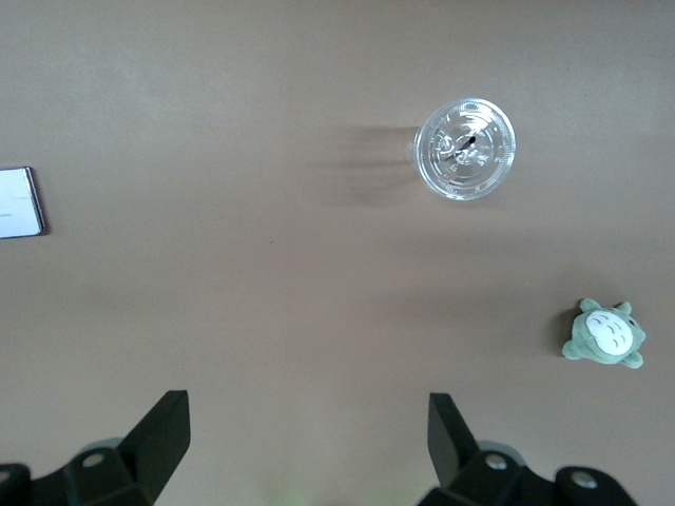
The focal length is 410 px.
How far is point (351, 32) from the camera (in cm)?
49.6
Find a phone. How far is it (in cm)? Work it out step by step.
Position in the image: (21, 203)
Endpoints: (23, 167), (23, 236)
Span in the image = 236 - 167 = 69 px
Real span: about 8.8 cm
Distance = focal length * real span / span in the image = 410 * 8.8 / 69 = 52.3 cm
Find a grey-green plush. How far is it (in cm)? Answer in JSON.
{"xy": [603, 333], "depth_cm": 54.7}
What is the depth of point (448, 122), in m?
0.393
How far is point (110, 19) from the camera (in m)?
0.479
